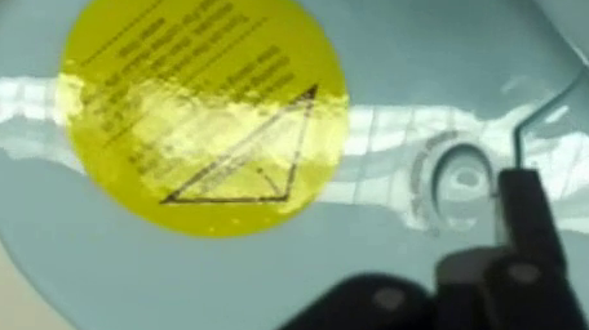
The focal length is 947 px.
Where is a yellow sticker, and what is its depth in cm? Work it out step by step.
Pixel: (204, 99)
Endpoints: (70, 33), (337, 165)
Apparent size = sqrt((337 - 70)**2 + (165 - 33)**2) = 298 px
Real size ~ 6.5 cm
Distance = focal length * real size / apparent size = 947 * 6.5 / 298 = 20.7 cm
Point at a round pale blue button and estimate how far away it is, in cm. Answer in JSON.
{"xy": [462, 184], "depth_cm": 21.4}
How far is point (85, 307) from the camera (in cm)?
23.3
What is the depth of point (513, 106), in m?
0.21
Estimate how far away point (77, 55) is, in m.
0.21
